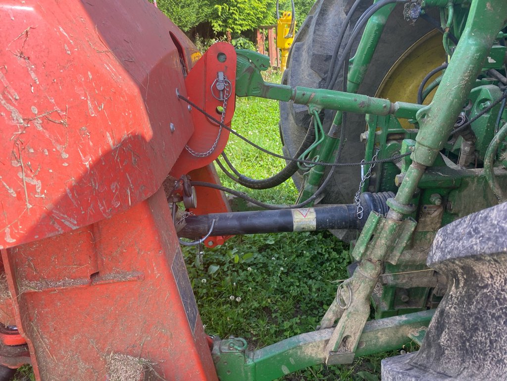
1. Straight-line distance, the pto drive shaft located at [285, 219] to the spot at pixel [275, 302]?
0.59 m.
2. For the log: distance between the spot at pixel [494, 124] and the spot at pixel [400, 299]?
0.66 m.
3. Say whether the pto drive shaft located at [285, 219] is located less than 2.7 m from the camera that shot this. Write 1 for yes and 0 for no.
1
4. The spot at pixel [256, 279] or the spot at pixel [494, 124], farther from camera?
The spot at pixel [256, 279].
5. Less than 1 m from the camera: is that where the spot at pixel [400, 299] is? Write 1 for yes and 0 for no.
0
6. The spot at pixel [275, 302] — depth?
2.26 m.
